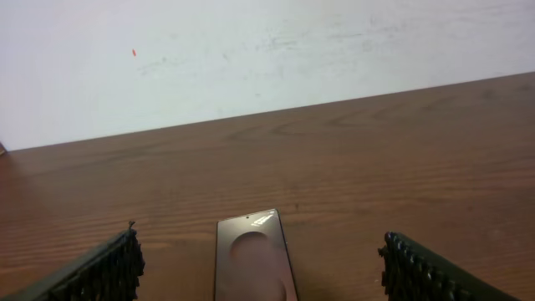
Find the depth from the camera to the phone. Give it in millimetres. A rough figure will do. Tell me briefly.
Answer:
Around 280 millimetres.
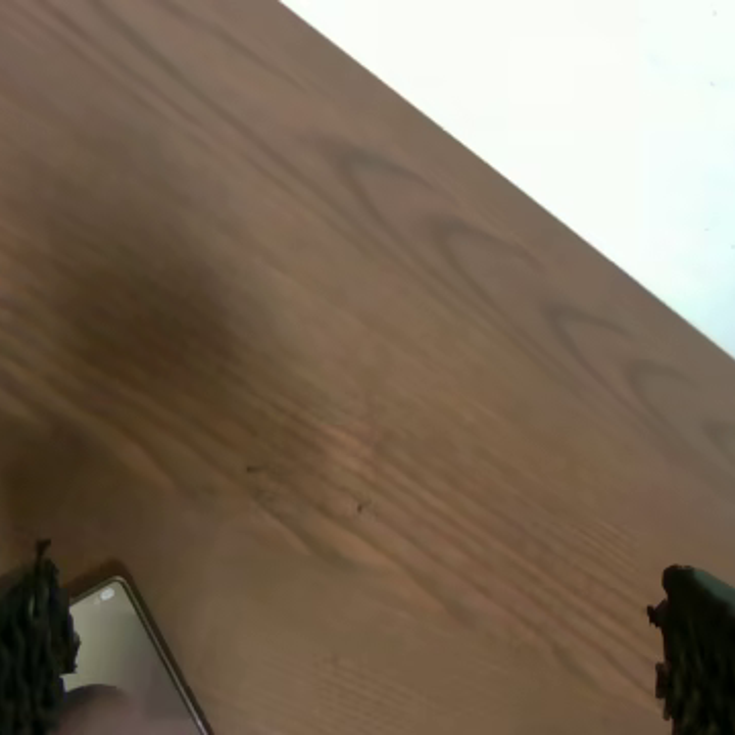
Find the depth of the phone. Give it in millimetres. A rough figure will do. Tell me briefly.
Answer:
Around 257 millimetres.
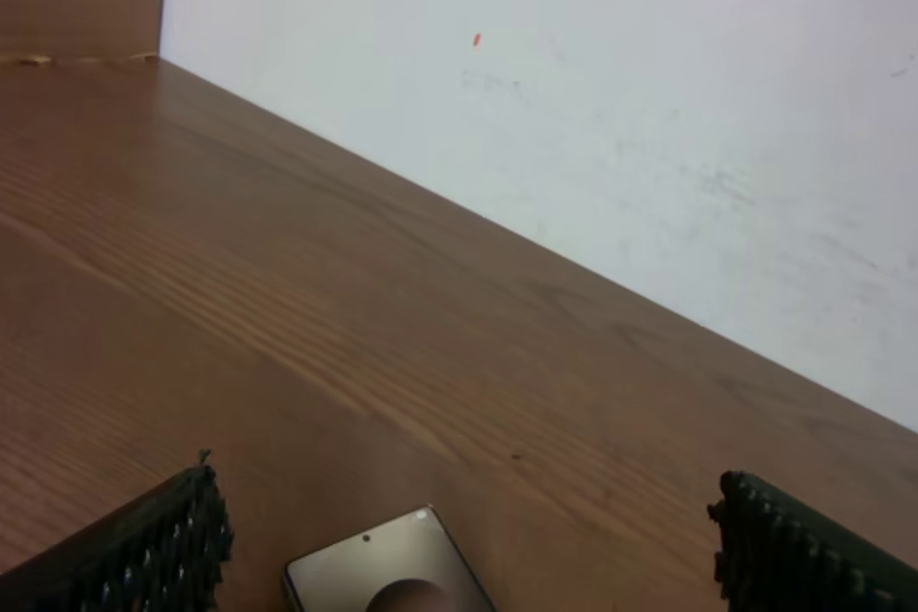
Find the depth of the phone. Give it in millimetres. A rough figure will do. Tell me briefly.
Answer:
Around 245 millimetres.
